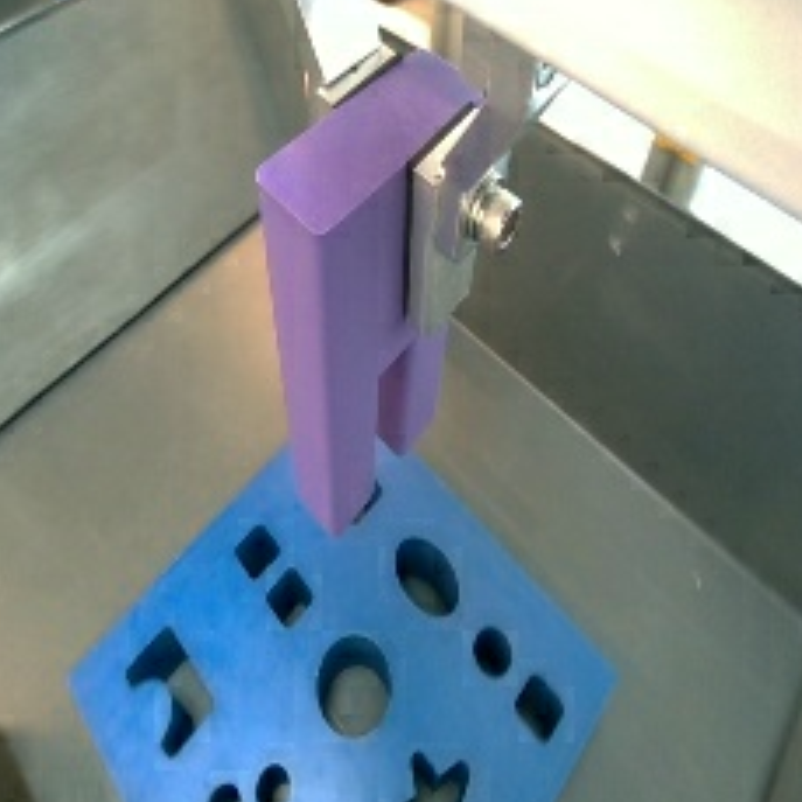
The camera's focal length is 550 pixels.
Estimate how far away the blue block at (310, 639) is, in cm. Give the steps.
True span: about 28.8 cm
Edge pixels: (103, 639), (583, 639)
Span in the image = 583 - 103 = 480 px
Distance from the camera = focal length * true span / span in the image = 550 * 28.8 / 480 = 33.0 cm
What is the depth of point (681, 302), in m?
0.365
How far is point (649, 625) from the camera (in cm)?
37.6
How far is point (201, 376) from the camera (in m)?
0.479
